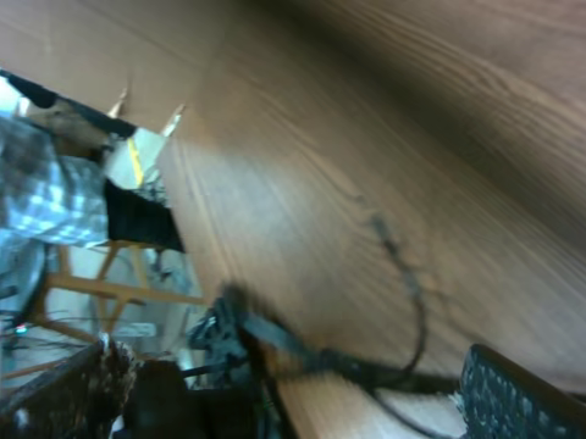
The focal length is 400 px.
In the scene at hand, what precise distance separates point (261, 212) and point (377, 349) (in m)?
0.231

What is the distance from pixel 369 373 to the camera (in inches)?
13.45

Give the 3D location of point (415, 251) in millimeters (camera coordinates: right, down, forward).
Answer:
(105, 28, 338)

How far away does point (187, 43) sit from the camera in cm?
68.0

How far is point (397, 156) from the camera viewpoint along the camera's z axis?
0.375m

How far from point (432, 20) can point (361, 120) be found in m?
0.117

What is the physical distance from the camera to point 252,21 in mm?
646

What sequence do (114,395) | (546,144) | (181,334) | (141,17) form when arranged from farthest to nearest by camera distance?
(181,334) → (141,17) → (546,144) → (114,395)

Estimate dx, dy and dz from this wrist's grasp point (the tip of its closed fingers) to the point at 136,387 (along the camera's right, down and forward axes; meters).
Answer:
(-0.118, 0.091, 0.202)

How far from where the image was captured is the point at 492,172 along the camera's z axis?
0.307 metres

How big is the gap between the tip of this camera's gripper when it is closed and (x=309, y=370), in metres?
0.315

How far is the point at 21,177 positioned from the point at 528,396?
4.123ft

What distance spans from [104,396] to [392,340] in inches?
11.22

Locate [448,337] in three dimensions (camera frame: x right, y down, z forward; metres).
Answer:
(0.120, 0.090, 0.301)

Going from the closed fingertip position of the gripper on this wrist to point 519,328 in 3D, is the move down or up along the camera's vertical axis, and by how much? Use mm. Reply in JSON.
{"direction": "down", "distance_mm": 41}

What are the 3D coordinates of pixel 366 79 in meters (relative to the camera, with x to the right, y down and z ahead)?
(0.081, -0.152, 0.429)

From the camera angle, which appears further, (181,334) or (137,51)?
(181,334)

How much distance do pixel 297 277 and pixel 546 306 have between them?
237mm

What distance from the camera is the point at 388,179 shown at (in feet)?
1.232

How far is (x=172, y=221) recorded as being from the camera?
140.3 cm

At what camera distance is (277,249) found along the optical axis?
46.5cm

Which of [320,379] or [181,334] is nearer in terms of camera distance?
[320,379]

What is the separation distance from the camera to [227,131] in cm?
61.4

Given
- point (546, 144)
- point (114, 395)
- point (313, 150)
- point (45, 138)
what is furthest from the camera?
point (45, 138)

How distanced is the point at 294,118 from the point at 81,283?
1.486 metres

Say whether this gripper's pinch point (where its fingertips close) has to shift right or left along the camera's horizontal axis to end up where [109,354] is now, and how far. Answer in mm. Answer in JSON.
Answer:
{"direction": "left", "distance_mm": 42}
